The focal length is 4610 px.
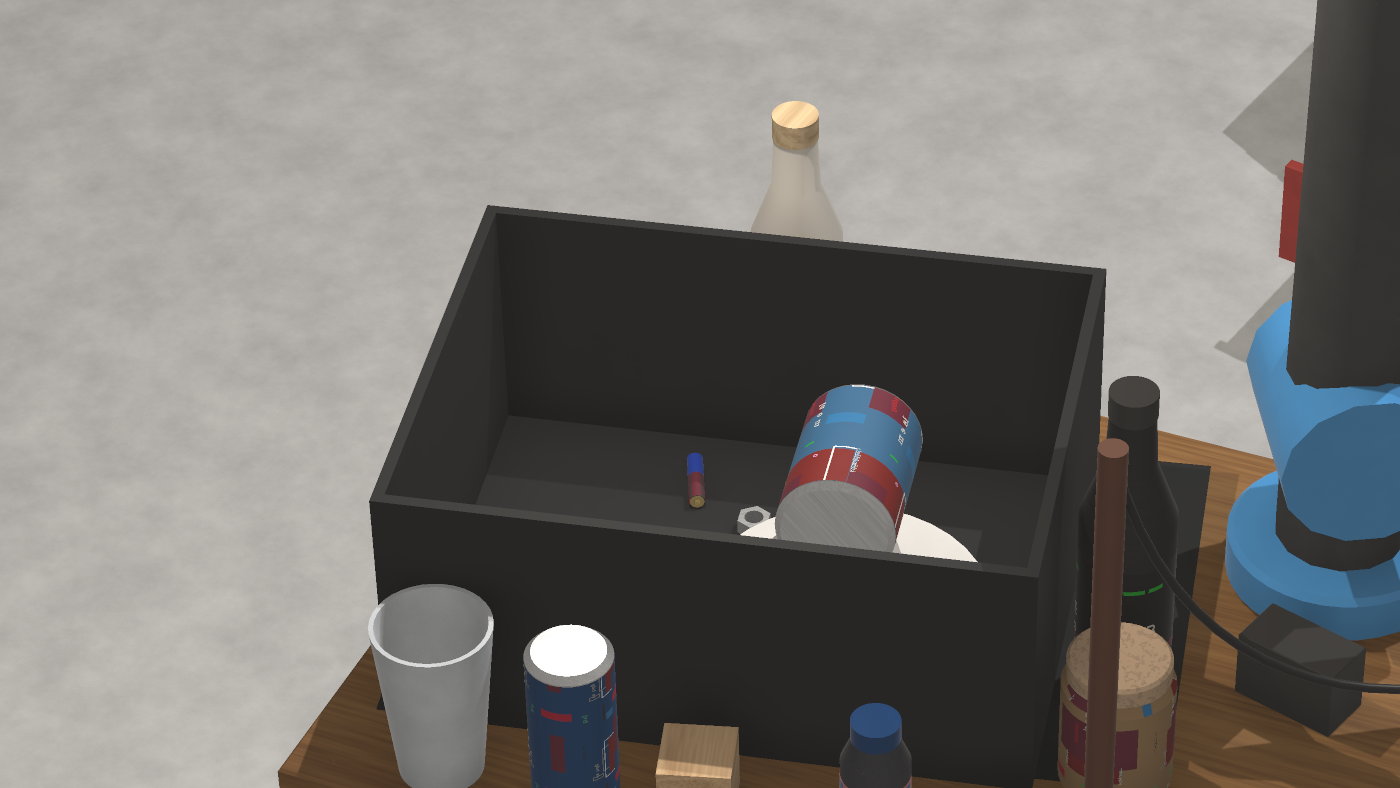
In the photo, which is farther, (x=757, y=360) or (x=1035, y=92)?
(x=1035, y=92)

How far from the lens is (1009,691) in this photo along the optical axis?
2.724 metres

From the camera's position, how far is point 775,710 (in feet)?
9.094

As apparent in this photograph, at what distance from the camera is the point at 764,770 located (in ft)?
9.157

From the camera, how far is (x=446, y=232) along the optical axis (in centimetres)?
449.0

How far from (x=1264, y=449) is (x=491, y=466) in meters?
1.353

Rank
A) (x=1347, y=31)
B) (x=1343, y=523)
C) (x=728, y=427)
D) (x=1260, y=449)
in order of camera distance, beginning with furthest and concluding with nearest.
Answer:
(x=1260, y=449) → (x=728, y=427) → (x=1343, y=523) → (x=1347, y=31)

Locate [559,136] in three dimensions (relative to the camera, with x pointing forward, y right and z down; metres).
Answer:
(4.611, -0.141, -0.258)

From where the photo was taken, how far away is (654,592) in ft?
8.963

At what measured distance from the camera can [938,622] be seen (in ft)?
8.864

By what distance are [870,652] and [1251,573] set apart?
0.943 feet

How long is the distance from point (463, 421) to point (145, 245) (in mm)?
1614

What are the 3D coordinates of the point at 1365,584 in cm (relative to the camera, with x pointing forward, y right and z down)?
(285.9, 41.3, 11.8)

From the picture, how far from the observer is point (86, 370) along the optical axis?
433.3cm

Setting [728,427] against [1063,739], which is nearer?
[1063,739]

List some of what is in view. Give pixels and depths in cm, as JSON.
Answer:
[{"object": "can", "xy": [851, 470], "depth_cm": 276.5}, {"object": "cup", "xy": [435, 681], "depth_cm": 271.0}]

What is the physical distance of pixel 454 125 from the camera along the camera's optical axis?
4.630 meters

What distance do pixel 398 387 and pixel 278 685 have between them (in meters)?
0.419
